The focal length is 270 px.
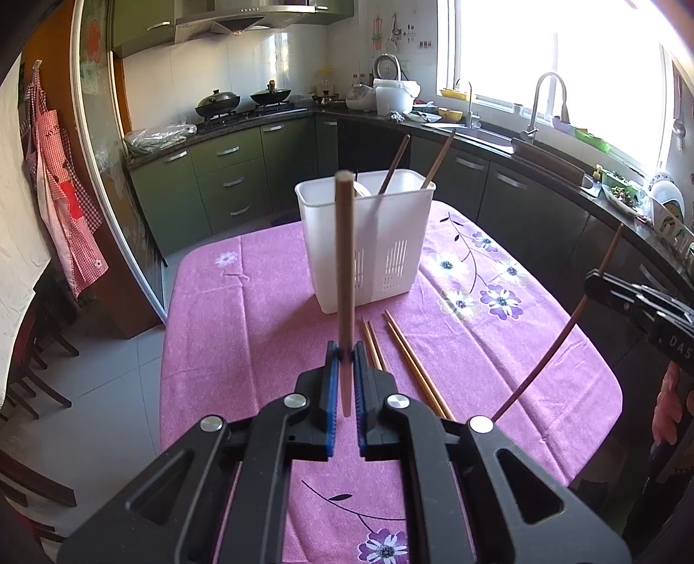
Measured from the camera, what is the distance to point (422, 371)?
0.905 feet

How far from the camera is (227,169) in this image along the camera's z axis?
1477 mm

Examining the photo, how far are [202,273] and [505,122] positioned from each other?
5.077ft

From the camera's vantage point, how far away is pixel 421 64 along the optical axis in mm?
1244

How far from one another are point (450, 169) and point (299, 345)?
95.7cm

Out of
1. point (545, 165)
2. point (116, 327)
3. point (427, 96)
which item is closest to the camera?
point (545, 165)

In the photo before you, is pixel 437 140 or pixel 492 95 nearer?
pixel 437 140

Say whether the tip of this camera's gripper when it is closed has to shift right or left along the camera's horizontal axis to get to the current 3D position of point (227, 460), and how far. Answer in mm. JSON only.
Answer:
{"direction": "left", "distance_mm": 33}

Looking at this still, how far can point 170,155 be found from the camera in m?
1.195

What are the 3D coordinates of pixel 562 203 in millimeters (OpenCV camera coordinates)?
(687, -255, 601)

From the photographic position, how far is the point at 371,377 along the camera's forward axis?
92 mm

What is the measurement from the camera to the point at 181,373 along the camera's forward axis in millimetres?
275

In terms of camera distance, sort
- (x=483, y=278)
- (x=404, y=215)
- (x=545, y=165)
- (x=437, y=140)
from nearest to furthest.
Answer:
1. (x=404, y=215)
2. (x=483, y=278)
3. (x=545, y=165)
4. (x=437, y=140)

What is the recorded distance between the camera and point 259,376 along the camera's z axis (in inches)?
10.98

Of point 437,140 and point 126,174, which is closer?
point 437,140

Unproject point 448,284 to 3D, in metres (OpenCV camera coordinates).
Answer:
(0.157, 0.000, 0.380)

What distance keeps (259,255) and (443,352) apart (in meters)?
0.331

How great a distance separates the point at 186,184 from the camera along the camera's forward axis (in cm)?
136.9

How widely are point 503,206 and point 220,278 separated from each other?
0.919 m

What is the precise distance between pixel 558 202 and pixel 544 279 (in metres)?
0.292

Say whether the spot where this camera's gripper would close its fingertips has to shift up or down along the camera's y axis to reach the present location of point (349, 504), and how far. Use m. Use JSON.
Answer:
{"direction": "down", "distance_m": 0.161}

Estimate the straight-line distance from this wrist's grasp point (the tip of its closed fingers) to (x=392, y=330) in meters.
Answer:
0.200

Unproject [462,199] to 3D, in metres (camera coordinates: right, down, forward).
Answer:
(0.478, -0.344, 0.965)

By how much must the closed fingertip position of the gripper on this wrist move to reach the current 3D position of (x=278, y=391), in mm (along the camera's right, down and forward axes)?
(-71, 81, 135)

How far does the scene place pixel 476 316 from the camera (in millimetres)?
333

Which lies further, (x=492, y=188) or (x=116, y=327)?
(x=116, y=327)

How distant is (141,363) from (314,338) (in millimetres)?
1276
